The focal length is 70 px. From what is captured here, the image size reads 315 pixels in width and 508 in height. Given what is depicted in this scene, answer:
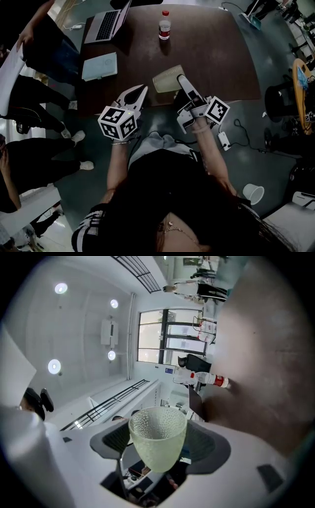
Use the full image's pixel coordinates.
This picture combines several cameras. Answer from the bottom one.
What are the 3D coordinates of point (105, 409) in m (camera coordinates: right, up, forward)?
(-2.101, -0.995, 2.478)

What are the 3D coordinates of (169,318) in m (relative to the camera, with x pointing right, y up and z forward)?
(0.635, 3.713, 3.433)

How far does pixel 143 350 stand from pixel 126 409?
3916 mm

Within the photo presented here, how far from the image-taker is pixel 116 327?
3.41 metres

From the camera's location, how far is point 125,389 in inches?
153.26

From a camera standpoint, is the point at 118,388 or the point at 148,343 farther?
the point at 148,343

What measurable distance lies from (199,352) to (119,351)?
4.84m

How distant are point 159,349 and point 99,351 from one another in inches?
136.02

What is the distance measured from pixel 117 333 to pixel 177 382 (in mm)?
4620

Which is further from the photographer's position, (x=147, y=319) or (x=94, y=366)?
(x=147, y=319)

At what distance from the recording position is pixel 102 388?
3.56 meters

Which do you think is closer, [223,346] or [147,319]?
[223,346]

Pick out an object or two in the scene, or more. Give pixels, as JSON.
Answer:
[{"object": "cup", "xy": [157, 439]}]

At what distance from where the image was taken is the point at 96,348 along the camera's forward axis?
9.896 feet

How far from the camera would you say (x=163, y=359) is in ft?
14.52

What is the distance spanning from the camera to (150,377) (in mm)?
4804

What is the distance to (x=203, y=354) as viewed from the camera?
11.485 feet

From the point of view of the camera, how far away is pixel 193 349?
3643mm
